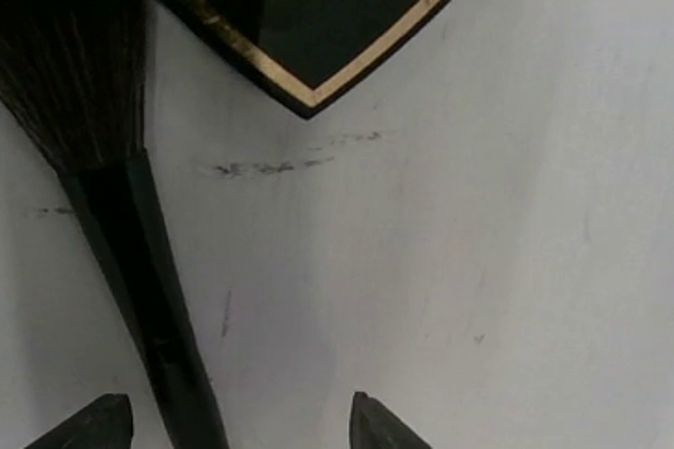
Q: how much distance between gripper fingers and the small black brush
A: 3.1 inches
